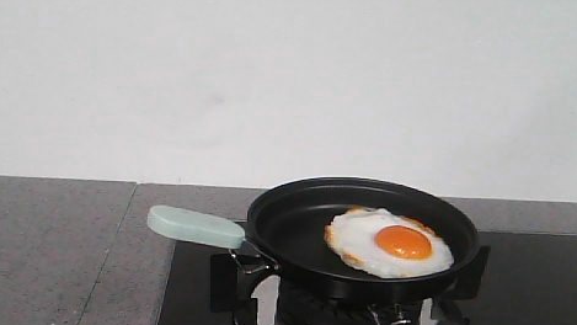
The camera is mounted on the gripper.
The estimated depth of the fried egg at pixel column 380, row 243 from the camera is 0.435 metres.
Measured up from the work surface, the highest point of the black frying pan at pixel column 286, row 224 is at 0.117 metres.
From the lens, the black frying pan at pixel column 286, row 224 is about 0.482 metres away.
